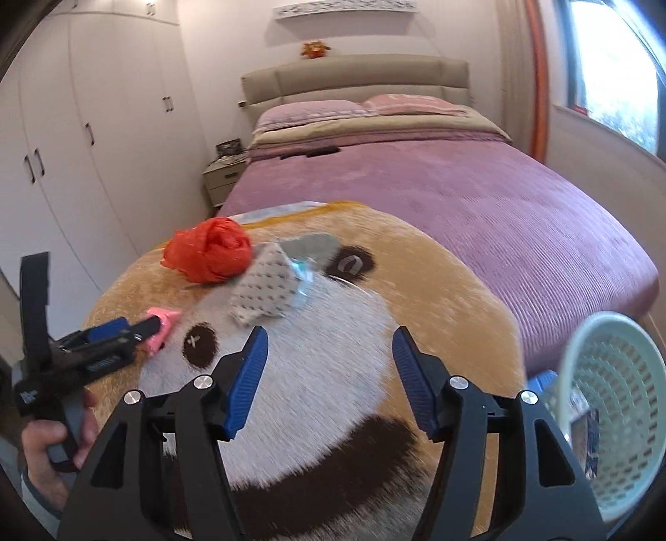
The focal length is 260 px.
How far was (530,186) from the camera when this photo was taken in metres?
0.80

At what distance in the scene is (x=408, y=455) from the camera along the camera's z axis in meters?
0.14

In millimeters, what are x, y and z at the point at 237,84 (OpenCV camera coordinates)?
(-807, -1571, 1635)

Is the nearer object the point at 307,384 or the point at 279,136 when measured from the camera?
the point at 307,384

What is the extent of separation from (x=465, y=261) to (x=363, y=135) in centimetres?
108.6

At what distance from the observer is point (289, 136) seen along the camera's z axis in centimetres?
130.5

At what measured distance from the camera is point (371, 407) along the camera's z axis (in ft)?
0.55

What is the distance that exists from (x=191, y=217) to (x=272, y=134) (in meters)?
0.91

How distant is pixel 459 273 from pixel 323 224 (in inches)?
7.05

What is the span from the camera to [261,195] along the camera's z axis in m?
0.95

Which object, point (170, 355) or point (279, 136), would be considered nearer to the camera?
point (170, 355)

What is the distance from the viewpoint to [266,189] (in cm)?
98.4

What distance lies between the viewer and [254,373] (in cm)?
9.3

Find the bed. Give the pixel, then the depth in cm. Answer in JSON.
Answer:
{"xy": [479, 199], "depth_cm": 73.3}

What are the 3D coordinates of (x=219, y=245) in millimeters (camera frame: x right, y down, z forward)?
(-126, -27, 266)

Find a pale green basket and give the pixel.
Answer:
(603, 416)

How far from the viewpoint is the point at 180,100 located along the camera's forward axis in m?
1.43

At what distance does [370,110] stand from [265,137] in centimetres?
65.6

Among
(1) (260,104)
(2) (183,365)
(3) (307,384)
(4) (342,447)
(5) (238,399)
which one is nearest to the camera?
(5) (238,399)
